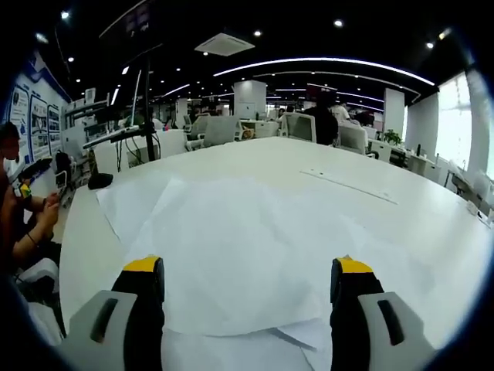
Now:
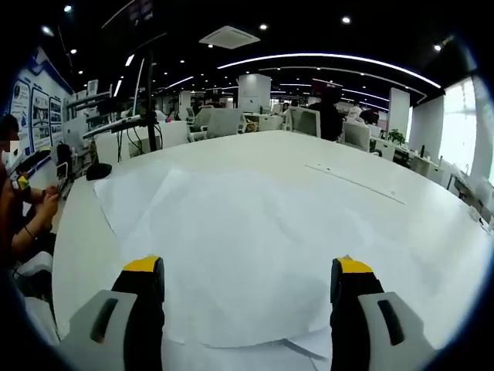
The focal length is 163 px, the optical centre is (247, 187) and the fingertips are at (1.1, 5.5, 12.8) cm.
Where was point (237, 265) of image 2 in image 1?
[233, 266]
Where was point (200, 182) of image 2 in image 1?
[198, 190]
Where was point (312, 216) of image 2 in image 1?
[304, 221]
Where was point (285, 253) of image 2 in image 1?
[279, 256]
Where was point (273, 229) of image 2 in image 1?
[267, 233]
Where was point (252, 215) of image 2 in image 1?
[247, 221]
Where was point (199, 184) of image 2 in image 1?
[197, 192]
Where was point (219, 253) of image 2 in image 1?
[215, 257]
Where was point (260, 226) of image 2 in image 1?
[255, 231]
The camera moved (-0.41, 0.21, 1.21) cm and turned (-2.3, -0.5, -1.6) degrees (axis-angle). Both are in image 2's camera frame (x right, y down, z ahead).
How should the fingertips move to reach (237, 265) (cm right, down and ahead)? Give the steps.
Same point in image 1: (233, 266)
Lens distortion: small
Without the rotation = (233, 266) rotated by (2.3, 0.5, 1.6) degrees = (233, 258)
Parallax in y = 258 - 265 = -7 px, too small to triangulate
Depth ≈ 14.3 cm
Right of the camera ≈ -0.9 cm
Down from the camera ≈ 7.4 cm
Offset = (right, down, depth) - fingertips = (-0.9, 7.4, 14.3) - (1.1, 5.5, 12.8) = (-2.0, 1.9, 1.5) cm
Is that point where the fingertips would close? no
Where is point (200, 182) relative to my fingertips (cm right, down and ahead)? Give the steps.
Same point in image 1: (198, 190)
Lens distortion: small
Without the rotation = (198, 190) rotated by (2.3, 0.5, 1.6) degrees = (200, 182)
Parallax in x = 200 - 200 = 0 px, too small to triangulate
Depth ≈ 29.9 cm
Right of the camera ≈ -8.9 cm
Down from the camera ≈ -1.0 cm
Offset = (right, down, depth) - fingertips = (-8.9, -1.0, 29.9) - (1.1, 5.5, 12.8) = (-10.0, -6.5, 17.1) cm
Is that point where the fingertips would close? no
